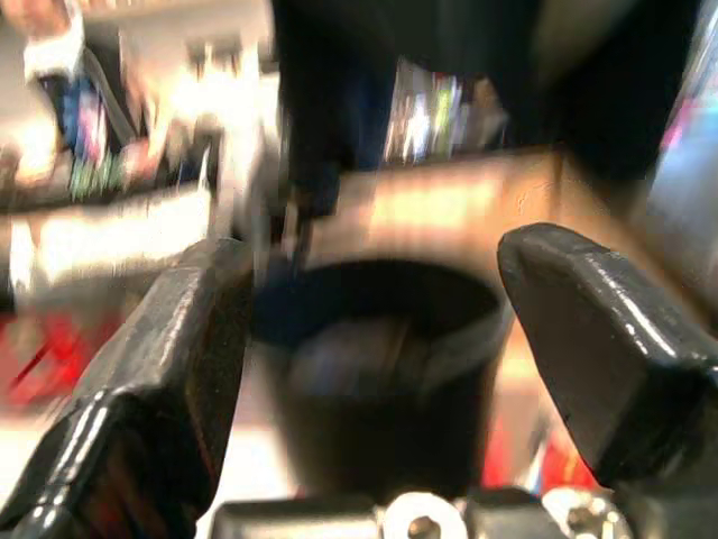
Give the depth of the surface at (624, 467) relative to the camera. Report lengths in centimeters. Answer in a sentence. The distance from the camera to the surface at (624, 467) comes out to 6.5cm.
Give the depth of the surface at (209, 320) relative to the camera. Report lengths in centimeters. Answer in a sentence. The distance from the camera to the surface at (209, 320) comes out to 6.6cm.
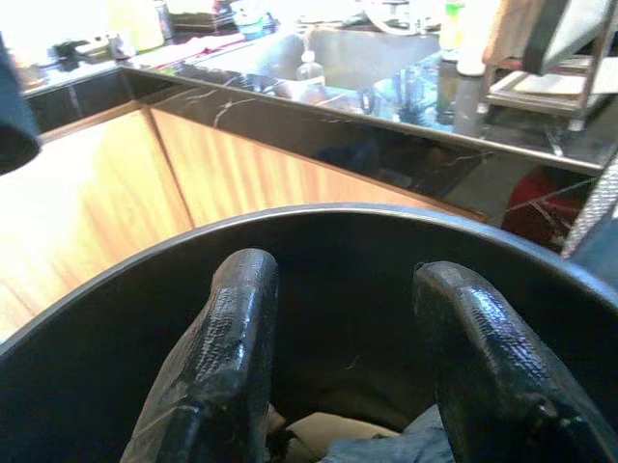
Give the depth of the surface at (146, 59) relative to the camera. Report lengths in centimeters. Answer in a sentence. The distance from the camera to the surface at (146, 59) comes out to 104.5cm.
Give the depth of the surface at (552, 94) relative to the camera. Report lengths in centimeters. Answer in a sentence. The distance from the camera to the surface at (552, 94) comes out to 43.3cm.
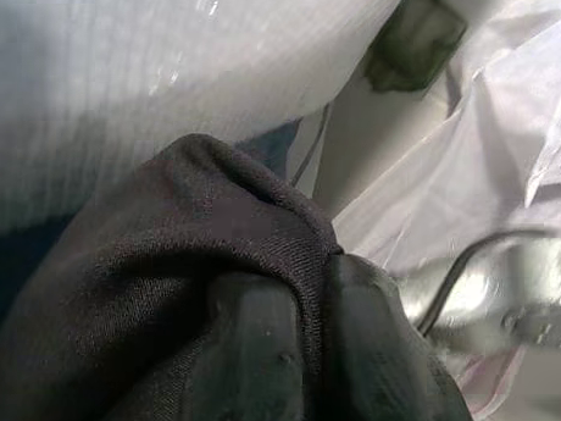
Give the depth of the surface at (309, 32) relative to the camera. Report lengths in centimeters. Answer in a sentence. The distance from the camera to the surface at (309, 32) comes out to 28.7cm.
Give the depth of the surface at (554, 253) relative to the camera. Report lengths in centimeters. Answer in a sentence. The distance from the camera to the surface at (554, 253) comes out to 26.0cm.
